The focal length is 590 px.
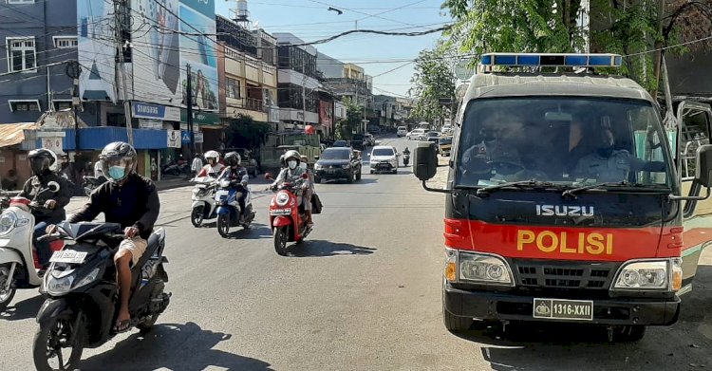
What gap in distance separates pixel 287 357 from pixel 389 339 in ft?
3.22

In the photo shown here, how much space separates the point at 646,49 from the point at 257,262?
26.1 feet

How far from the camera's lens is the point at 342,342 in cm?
516

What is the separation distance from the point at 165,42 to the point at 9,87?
8852mm

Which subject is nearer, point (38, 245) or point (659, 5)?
point (38, 245)

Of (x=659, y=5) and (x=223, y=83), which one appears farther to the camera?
(x=223, y=83)

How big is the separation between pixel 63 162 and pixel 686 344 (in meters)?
17.1

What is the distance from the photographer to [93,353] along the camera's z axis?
4.82 metres

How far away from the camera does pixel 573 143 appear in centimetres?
486

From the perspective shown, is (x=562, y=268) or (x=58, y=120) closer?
(x=562, y=268)

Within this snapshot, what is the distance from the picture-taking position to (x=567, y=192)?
4.39m

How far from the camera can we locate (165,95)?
3456 cm

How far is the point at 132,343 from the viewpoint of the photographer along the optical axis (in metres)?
5.14

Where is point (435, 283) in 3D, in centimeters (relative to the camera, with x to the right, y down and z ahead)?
(101, 125, 750)

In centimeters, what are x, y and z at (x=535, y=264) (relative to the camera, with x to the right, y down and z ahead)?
(134, 59, 438)

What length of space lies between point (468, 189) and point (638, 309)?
1.51 meters

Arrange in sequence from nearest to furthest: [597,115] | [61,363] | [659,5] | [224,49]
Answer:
[61,363] < [597,115] < [659,5] < [224,49]

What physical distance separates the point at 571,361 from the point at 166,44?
112 feet

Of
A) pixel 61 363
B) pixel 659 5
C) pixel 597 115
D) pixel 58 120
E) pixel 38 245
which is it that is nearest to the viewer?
pixel 61 363

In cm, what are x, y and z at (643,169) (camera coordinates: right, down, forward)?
(230, -13, 472)

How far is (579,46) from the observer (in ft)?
36.7

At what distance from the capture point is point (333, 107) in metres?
77.2

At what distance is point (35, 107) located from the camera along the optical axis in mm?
28906
